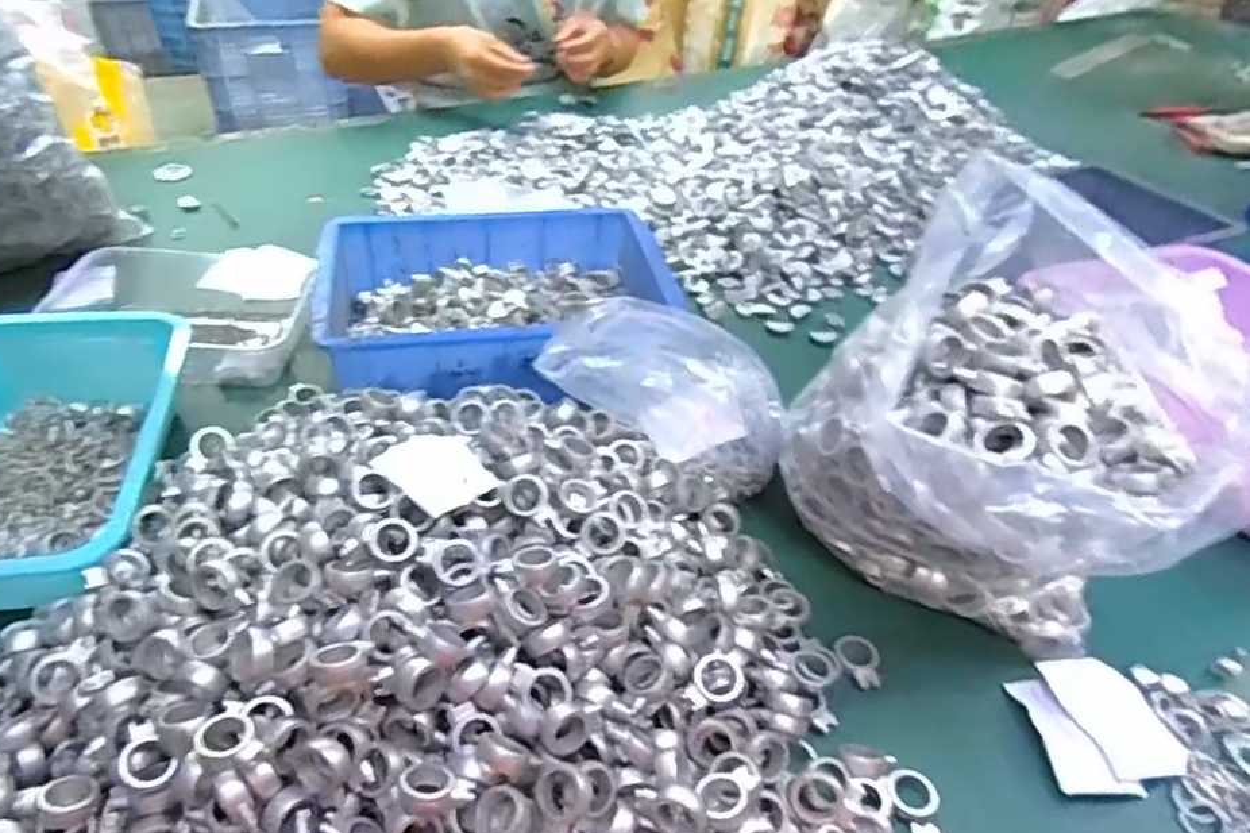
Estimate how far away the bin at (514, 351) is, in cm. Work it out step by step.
Edge pixels: (311, 312), (686, 300)
Physical size ≈ 33.6 cm
Size in pixels = √((686 - 311)² + (312 - 300)²) = 375 px
Focal length ≈ 780 px
Depth = focal length · physical size / size in pixels = 780 · 33.6 / 375 = 69.9 cm
